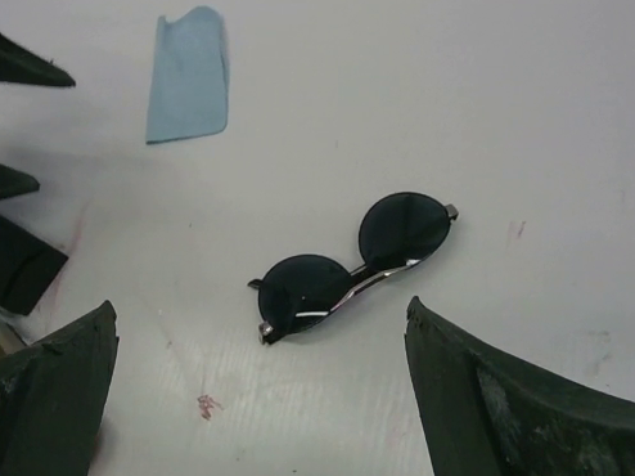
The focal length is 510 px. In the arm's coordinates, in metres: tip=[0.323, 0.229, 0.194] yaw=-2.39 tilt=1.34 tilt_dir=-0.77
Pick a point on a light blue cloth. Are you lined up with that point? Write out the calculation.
Light blue cloth: at (189, 84)
Spot straight below the gripper: (336, 414)
Offset right in the picture ~ -0.105 m
Offset up in the picture ~ 0.272 m
Picture right, in the arm's axes = (cos(yaw), sin(yaw)) = (cos(-2.39), sin(-2.39)) = (-0.731, -0.683)
Picture up, in the arm's axes = (-sin(yaw), cos(yaw)) = (0.683, -0.731)
Move = offset right * picture right + offset up * picture up = -0.105 * (-0.731, -0.683) + 0.272 * (0.683, -0.731) = (0.263, -0.127) m
Target = tip + move = (0.323, 0.229) + (0.263, -0.127) = (0.586, 0.102) m
Distance to move = sqrt(0.263**2 + (-0.127)**2) = 0.292 m
Lined up (within 0.02 m)? 0.292 >= 0.02, so no
